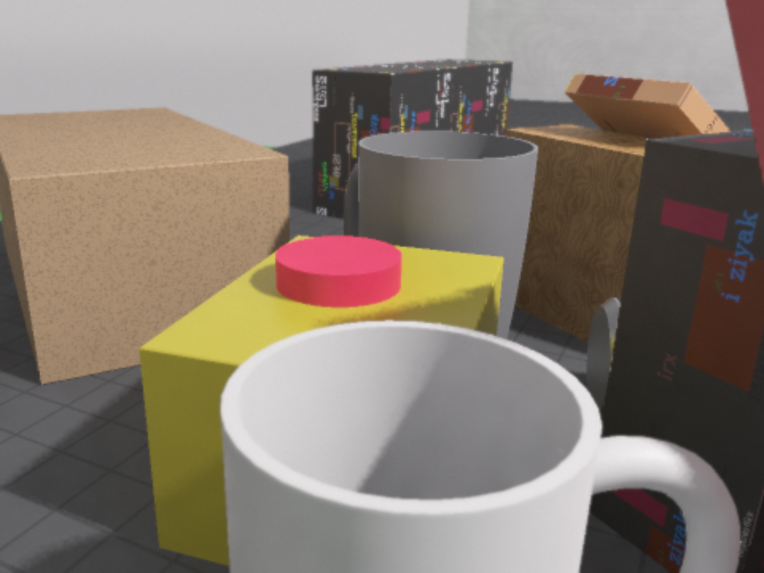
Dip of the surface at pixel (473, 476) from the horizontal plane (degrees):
90°
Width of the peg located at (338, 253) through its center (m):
0.044 m
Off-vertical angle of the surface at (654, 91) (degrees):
34°
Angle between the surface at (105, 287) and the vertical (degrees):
0°
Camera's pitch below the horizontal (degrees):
20°
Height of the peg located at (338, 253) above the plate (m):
0.011 m
